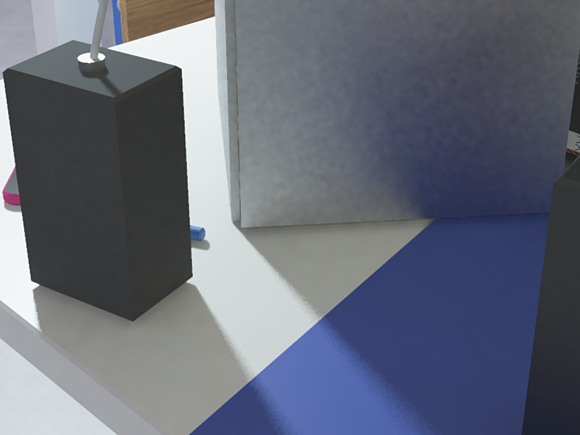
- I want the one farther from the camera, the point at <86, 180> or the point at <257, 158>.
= point at <257, 158>
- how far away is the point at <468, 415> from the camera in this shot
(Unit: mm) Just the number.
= 533
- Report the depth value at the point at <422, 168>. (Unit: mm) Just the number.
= 676
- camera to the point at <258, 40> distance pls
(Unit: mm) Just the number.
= 626
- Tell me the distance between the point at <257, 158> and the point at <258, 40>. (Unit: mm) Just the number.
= 73
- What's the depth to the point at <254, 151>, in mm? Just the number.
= 659
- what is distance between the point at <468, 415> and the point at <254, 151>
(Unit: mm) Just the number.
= 212
